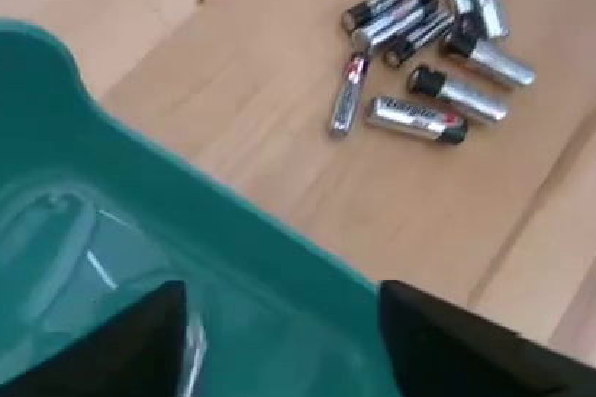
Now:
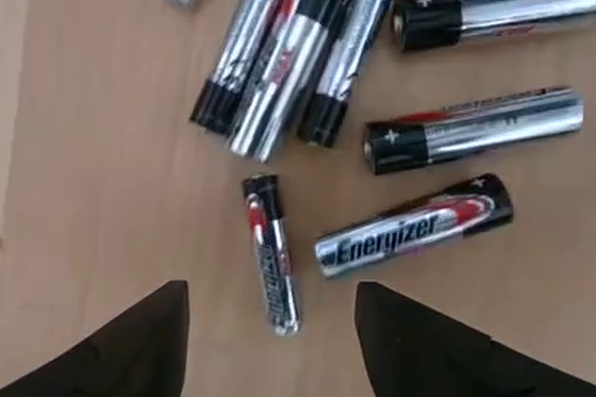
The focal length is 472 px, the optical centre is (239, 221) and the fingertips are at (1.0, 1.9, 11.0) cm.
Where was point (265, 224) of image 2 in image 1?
[358, 73]
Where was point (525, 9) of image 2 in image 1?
[494, 63]
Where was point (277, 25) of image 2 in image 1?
[405, 1]
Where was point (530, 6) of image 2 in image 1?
[496, 63]
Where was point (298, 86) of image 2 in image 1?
[400, 30]
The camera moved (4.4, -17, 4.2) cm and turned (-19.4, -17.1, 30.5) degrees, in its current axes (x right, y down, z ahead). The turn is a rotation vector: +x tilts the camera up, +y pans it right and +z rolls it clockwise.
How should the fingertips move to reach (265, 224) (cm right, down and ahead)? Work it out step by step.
In image 1: (358, 73)
Lens distortion: small
Without the rotation = (358, 73) rotated by (19.4, 17.1, -30.5) degrees = (384, -261)
Shift in y = -261 − 224 = -485 px
Pixels from centre = -261 − 221 = -482 px
Depth = (focal length × move down − pixels from centre × move ahead) / shift = (472 × (-17) − (-482) × 4.2) / (-485) = (-8024 − (-2024.4)) / (-485) = -5999.6 / (-485) = 12.4 cm
Right of the camera = (x − centre x) × depth / focal length = (265 − 239) × 12.4 / 472 = 0.7 cm
Down from the camera = (y − centre y) × depth / focal length = (224 − 221) × 12.4 / 472 = 0.1 cm
From the fingertips = (right, down, depth) − fingertips = (0.7, 0.1, 12.4) − (1.0, 1.9, 11.0) = (-0.3, -1.8, 1.4) cm
If I closed now, would that point be between the fingertips? no
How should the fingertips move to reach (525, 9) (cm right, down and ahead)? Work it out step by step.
In image 1: (494, 63)
Lens distortion: small
Without the rotation = (494, 63) rotated by (19.4, 17.1, -30.5) degrees = (578, -453)
Shift in y = -453 − 9 = -462 px
Pixels from centre = -453 − 221 = -674 px
Depth = (focal length × move down − pixels from centre × move ahead) / shift = (472 × (-17) − (-674) × 4.2) / (-462) = (-8024 − (-2830.8)) / (-462) = -5193.2 / (-462) = 11.2 cm
Right of the camera = (x − centre x) × depth / focal length = (525 − 239) × 11.2 / 472 = 6.8 cm
Down from the camera = (y − centre y) × depth / focal length = (9 − 221) × 11.2 / 472 = -5.0 cm
From the fingertips = (right, down, depth) − fingertips = (6.8, -5.0, 11.2) − (1.0, 1.9, 11.0) = (5.8, -6.9, 0.2) cm
If I closed now, would that point be between the fingertips? no
